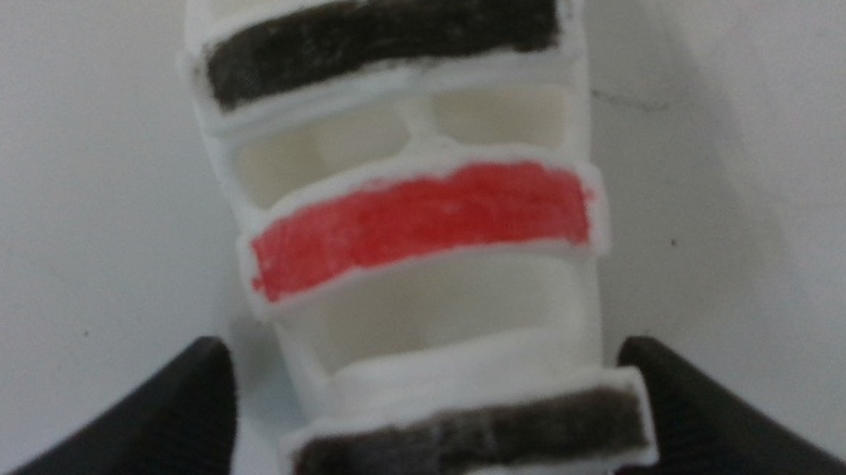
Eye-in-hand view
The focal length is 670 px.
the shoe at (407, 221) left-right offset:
0.004 m to the left
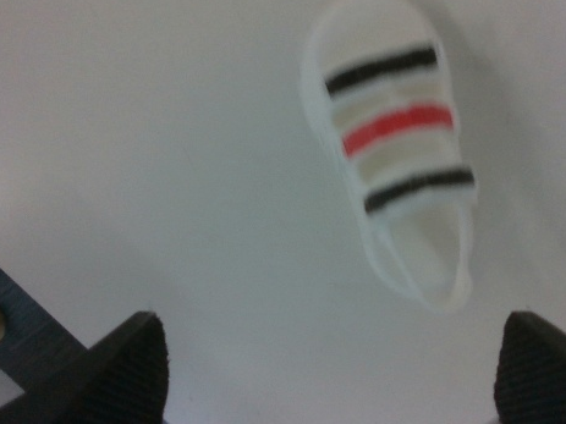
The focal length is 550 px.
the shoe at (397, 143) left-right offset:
0.025 m to the right
